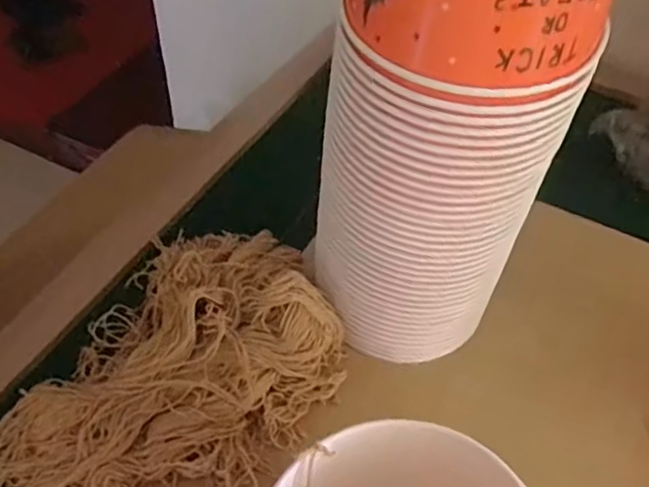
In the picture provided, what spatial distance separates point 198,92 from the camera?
1362 mm

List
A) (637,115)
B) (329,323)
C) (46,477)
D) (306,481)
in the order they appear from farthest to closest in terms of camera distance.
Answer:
(637,115), (329,323), (46,477), (306,481)

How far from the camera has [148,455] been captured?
1.535ft

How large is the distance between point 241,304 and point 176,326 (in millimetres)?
57

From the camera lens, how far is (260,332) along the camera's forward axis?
0.510 m

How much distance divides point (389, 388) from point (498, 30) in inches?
14.09

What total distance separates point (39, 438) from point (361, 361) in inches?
10.81

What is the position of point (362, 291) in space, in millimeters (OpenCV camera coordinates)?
(30, 39, 503)

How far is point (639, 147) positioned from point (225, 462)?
0.576 meters

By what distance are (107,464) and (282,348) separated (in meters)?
0.159

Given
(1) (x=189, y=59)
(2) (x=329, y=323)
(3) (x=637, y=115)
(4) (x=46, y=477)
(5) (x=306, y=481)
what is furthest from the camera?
(1) (x=189, y=59)

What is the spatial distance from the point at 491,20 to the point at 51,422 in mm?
404

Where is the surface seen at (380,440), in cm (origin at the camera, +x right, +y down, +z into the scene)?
(3.5, 12.4, 39.1)

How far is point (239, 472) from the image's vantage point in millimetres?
474

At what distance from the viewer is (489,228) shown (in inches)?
18.37

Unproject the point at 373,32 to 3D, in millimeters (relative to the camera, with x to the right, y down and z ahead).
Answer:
(27, -116, 357)

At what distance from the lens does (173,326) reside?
510 mm

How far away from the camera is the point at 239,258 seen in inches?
22.03

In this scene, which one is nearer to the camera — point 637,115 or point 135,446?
point 135,446

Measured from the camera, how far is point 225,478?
46.8 cm

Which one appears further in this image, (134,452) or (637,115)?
(637,115)

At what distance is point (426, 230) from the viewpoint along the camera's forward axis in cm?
45.2

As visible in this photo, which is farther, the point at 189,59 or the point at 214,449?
the point at 189,59
